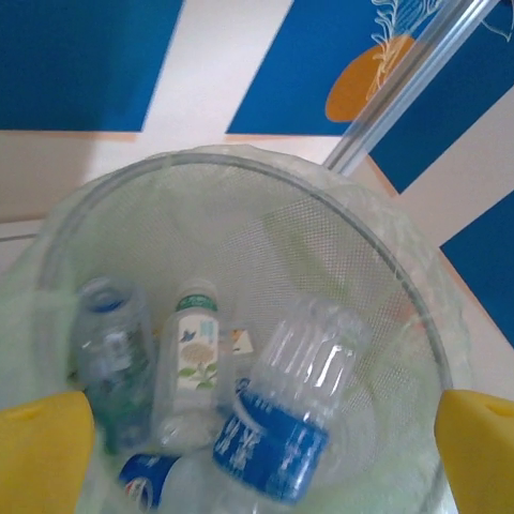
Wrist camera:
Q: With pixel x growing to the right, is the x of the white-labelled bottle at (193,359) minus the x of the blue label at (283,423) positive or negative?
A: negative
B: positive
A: A: negative
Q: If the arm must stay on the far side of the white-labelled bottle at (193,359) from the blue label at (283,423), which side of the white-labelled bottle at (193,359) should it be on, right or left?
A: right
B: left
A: B: left
